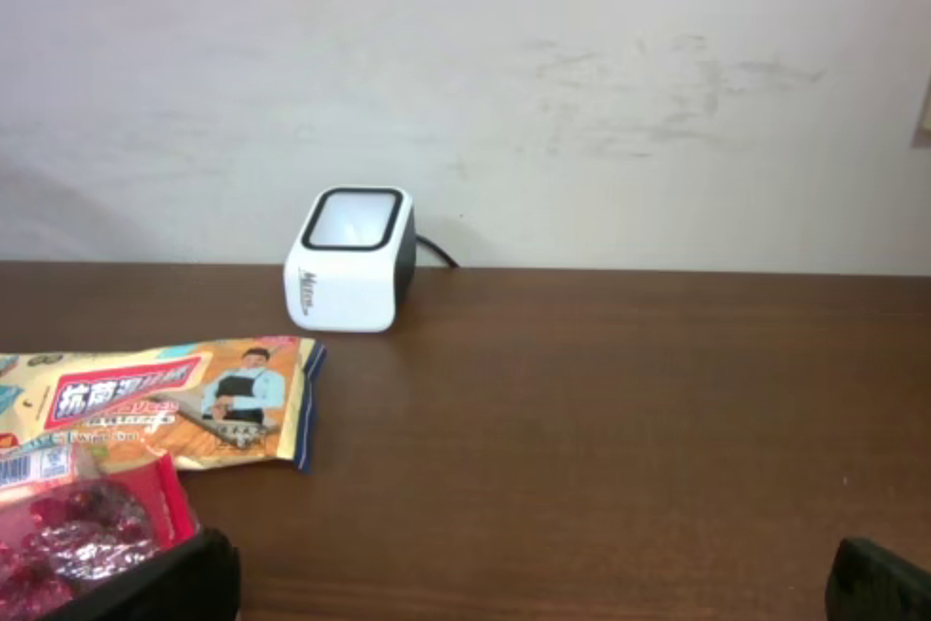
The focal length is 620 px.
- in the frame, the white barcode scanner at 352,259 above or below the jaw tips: Above.
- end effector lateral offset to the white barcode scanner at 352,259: 144 mm left.
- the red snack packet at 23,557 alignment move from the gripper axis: 210 mm left, 115 mm down.
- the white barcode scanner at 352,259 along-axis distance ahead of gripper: 399 mm.
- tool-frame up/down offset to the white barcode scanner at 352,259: 73 mm down.
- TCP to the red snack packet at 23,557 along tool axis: 119 mm.
